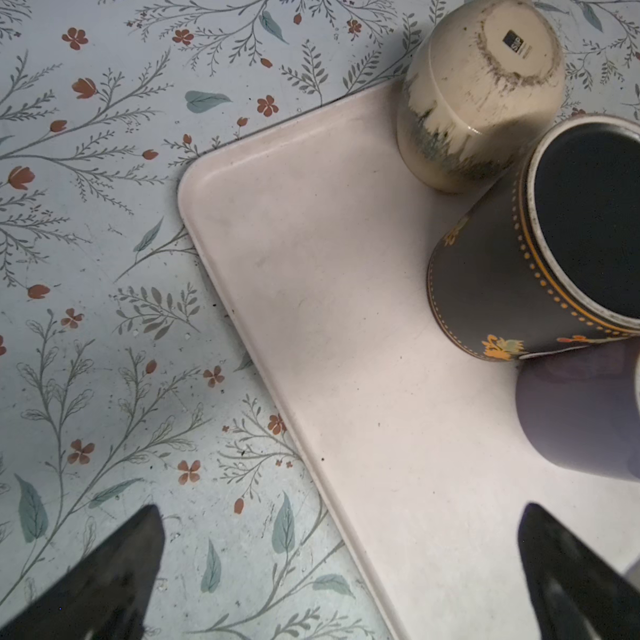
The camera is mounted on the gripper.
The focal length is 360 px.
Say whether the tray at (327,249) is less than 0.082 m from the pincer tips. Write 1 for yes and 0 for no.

0

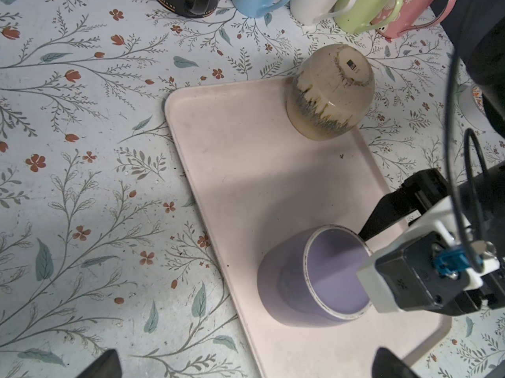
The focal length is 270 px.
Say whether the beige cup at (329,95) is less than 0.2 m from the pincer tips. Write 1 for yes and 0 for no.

0

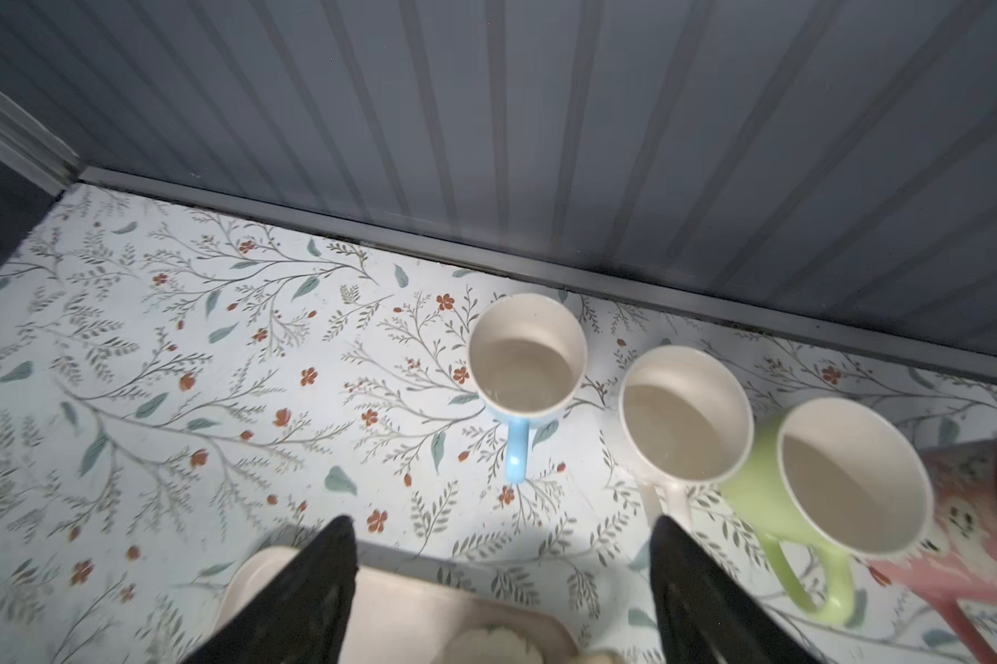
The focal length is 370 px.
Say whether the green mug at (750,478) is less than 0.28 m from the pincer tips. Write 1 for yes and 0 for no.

1

